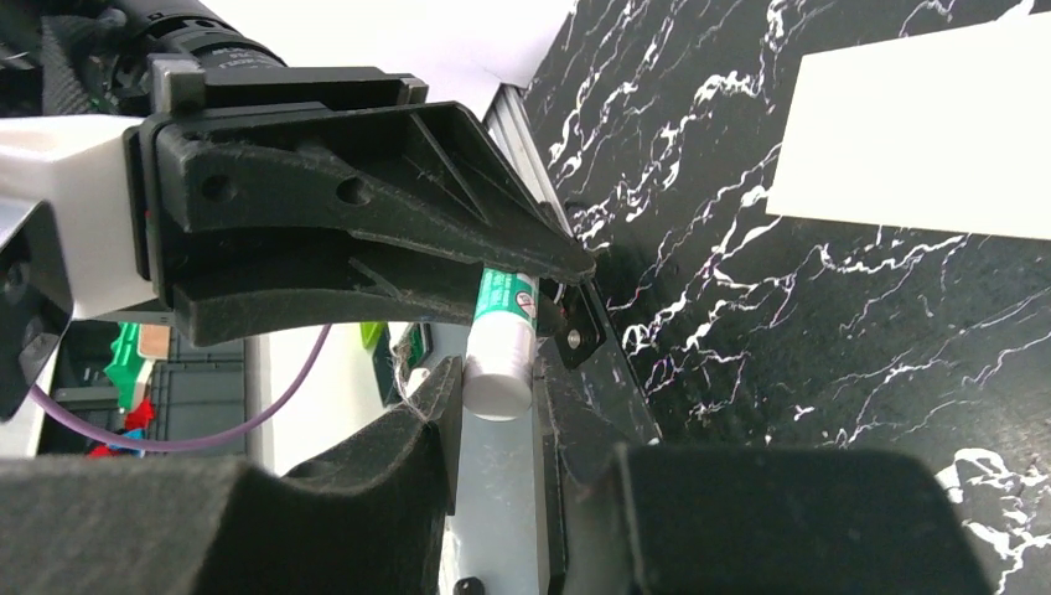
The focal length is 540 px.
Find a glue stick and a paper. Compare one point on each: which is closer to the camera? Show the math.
Glue stick: at (501, 340), depth ≈ 14.8 cm
Paper: at (917, 135), depth ≈ 31.1 cm
Depths: 14.8 < 31.1
Closer to the camera: glue stick
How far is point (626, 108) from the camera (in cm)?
53.0
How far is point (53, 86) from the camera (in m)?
0.184
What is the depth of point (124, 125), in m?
0.132
